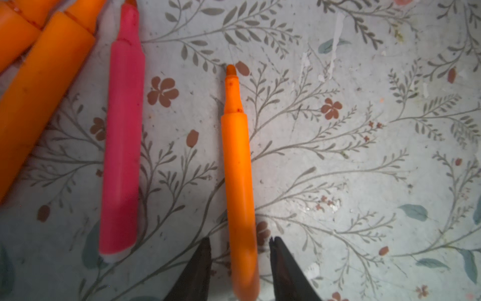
(1) If a pointer landed on the orange pen near [241, 214] when it was meant for the pink pen near [127, 58], which direction would correct it, right or left?
Solution: Left.
(2) After a quarter turn clockwise of the image, which of the pink pen near [127, 58] or the orange pen near [241, 214] lies closer to the right edge?
Solution: The pink pen.
(3) If the image were mistakenly rotated 180 degrees, which side of centre would the pink pen near [127, 58] land on, left or right?
Solution: Right.
